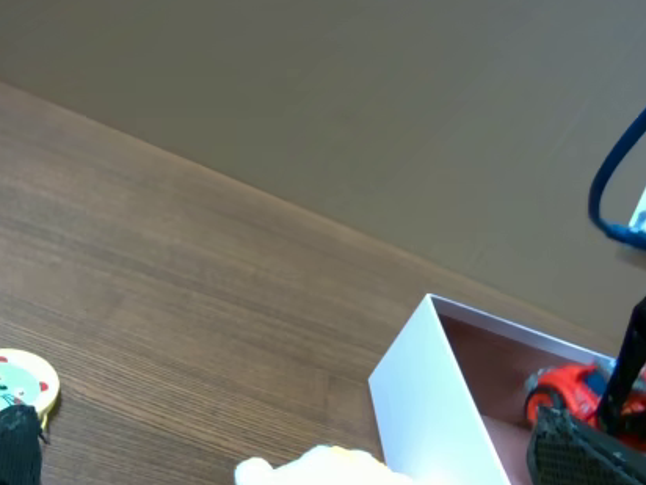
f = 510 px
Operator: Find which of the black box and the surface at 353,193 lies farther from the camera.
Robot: I don't see any black box in this image.
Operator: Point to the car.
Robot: 569,394
